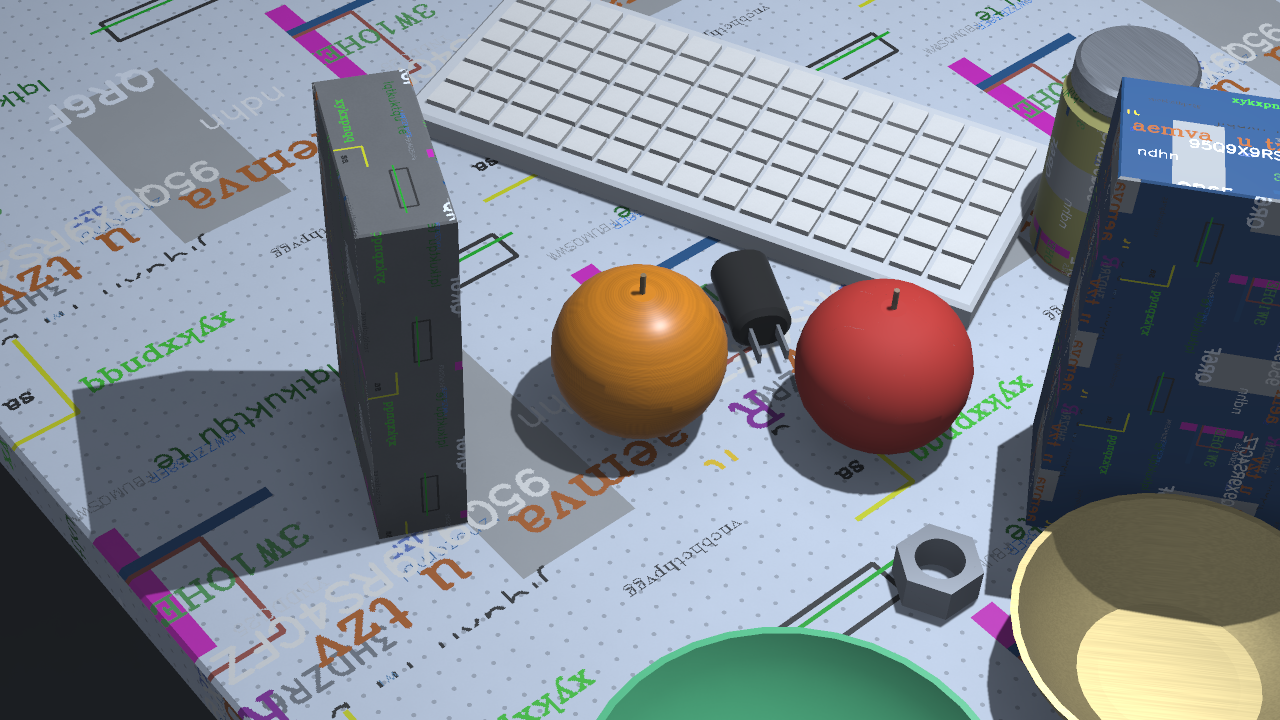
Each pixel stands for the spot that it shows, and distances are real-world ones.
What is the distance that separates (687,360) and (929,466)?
0.400 ft

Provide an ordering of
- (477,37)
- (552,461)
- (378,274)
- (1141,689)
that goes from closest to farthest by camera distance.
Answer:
(378,274) → (1141,689) → (552,461) → (477,37)

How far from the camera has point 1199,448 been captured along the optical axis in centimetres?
83.5

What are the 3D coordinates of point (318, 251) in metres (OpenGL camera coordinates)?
(-0.151, 0.051, -0.987)

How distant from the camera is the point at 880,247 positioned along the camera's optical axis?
38.54 inches

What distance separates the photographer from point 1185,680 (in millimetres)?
829

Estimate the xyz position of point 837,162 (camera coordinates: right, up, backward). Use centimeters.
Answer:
(9.6, 9.6, -102.0)

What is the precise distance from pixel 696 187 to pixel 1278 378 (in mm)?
310

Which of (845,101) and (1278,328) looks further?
(845,101)

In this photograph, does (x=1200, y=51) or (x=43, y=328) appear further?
(x=1200, y=51)

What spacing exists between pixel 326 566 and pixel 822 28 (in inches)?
17.18

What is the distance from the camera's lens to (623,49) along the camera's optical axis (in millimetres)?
1076

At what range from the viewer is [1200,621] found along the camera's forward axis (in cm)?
85.0

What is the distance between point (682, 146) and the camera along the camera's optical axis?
1.024m

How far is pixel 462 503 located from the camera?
86.6 centimetres

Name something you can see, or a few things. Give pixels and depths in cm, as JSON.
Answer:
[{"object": "plug", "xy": [751, 300], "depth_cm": 94.1}, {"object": "box", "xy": [394, 299], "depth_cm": 77.2}]

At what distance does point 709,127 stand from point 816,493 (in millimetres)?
226

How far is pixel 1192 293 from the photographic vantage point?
77.8 centimetres
